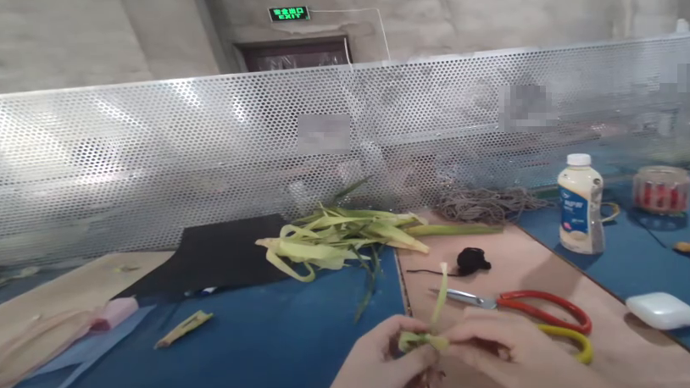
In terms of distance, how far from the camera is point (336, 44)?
222.2 cm

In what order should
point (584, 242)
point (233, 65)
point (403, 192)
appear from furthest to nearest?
1. point (233, 65)
2. point (403, 192)
3. point (584, 242)

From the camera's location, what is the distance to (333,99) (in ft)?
1.907

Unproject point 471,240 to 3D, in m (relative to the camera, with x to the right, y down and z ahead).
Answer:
(0.253, 0.127, 0.528)

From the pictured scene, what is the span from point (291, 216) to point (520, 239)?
527mm

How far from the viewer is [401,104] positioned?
56.8 centimetres

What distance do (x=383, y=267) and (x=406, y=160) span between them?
31.3 centimetres

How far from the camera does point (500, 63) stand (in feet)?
1.639

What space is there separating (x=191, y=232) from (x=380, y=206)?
464 millimetres

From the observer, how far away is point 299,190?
710 millimetres

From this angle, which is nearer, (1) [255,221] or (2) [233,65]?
(1) [255,221]

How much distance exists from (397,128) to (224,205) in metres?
0.484

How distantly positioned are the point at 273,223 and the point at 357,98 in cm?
44.5

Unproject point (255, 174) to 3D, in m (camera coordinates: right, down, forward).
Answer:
(-0.203, -0.067, 0.687)

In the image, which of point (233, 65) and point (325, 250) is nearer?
point (325, 250)

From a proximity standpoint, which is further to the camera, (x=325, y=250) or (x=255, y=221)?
(x=255, y=221)

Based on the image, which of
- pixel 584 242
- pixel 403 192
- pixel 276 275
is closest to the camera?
pixel 584 242

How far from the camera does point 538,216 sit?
534mm

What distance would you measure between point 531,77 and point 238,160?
0.751 meters

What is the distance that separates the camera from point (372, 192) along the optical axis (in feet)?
2.258

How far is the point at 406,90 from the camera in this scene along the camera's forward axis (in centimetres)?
54.8

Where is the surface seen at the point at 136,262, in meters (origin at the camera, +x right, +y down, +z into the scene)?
(-0.446, 0.187, 0.762)

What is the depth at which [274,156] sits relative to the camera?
0.666 metres
